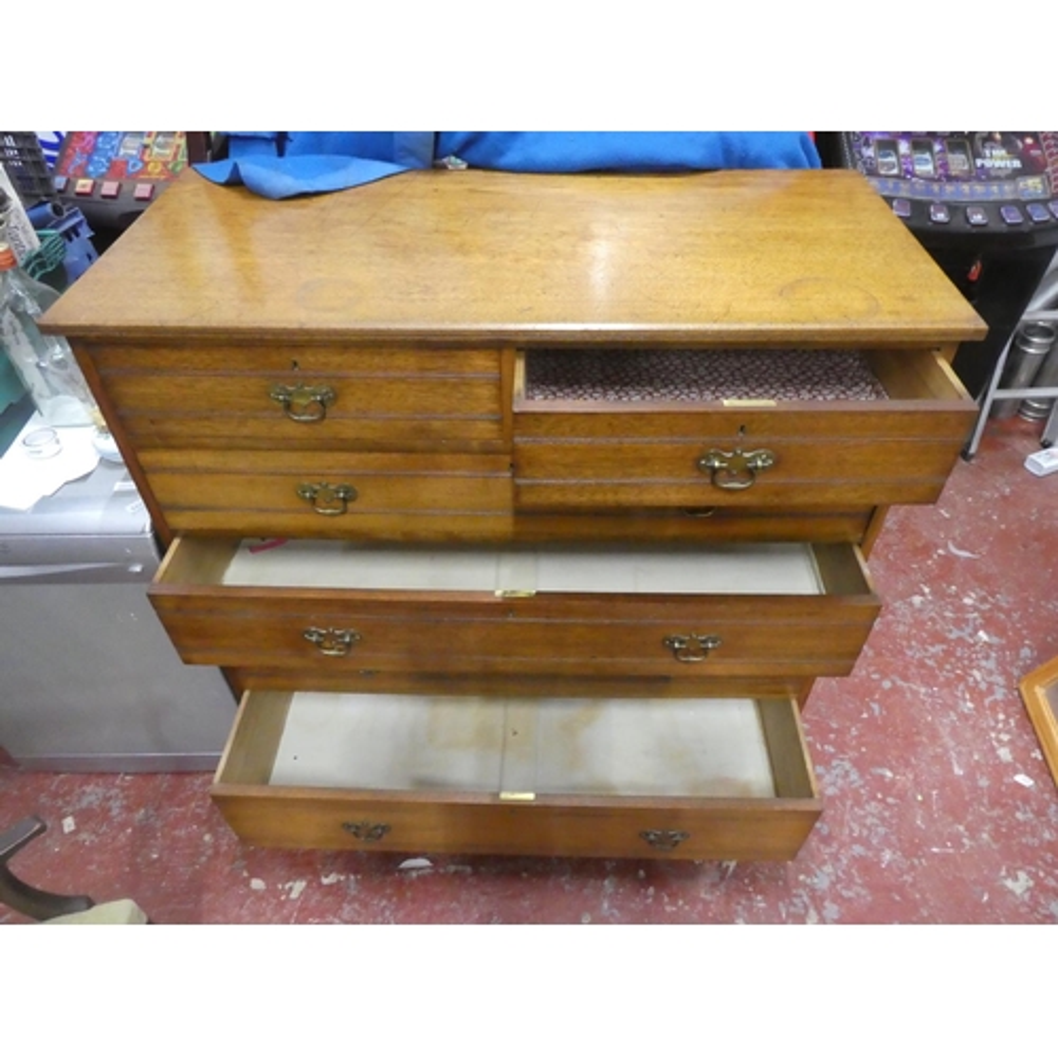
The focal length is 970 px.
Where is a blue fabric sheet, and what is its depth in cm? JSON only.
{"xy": [487, 153], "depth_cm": 136.0}
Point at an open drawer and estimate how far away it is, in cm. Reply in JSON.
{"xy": [519, 608], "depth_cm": 127.7}
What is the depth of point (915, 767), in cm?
171.2
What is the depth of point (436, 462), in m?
1.197
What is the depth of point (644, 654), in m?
1.345
